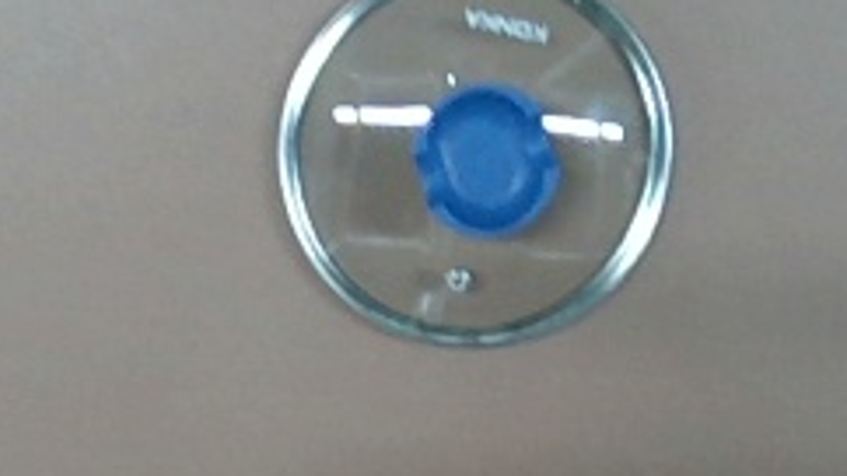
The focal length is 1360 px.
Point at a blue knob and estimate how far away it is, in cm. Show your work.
Pixel: (488, 162)
Endpoints: (486, 89), (486, 236)
Size in pixels = 236 - 89 = 147 px
True size ≈ 5.9 cm
Depth = focal length * true size / size in pixels = 1360 * 5.9 / 147 = 54.6 cm
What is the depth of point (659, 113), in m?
0.595
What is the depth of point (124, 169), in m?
0.616
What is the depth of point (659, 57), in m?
0.597
